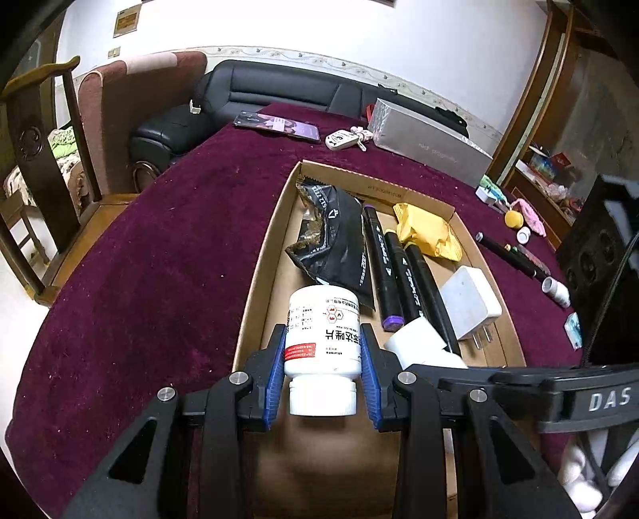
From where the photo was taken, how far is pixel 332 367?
0.085m

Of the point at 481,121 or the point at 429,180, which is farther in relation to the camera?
the point at 481,121

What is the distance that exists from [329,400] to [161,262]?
0.144 meters

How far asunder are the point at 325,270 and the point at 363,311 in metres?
0.040

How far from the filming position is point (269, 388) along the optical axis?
0.244ft

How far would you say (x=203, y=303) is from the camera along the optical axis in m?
0.142

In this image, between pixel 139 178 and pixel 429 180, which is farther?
pixel 139 178

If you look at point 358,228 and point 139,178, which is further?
point 139,178

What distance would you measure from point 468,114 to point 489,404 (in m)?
1.999

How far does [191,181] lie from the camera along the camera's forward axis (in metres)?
0.218

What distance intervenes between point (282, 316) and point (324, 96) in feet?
4.670

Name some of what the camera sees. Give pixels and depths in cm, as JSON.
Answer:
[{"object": "phone", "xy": [277, 125], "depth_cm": 37.1}, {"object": "shallow cardboard tray", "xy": [262, 255], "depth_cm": 13.5}, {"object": "dark red cloth", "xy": [159, 248], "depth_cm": 15.4}, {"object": "long silver box", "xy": [429, 147], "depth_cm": 44.1}, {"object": "black pen", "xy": [507, 255], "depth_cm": 30.1}, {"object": "white cap", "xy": [415, 343], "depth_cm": 11.8}]

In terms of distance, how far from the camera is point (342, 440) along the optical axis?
10.9 centimetres

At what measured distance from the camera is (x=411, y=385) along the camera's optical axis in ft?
0.231

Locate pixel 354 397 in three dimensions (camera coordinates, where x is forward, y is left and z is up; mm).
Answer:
(89, -14, -51)

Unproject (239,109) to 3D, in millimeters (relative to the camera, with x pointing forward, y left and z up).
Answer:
(1107, 458, 908)

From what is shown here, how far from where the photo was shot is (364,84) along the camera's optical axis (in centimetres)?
117.0

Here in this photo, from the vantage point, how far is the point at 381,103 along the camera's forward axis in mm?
442
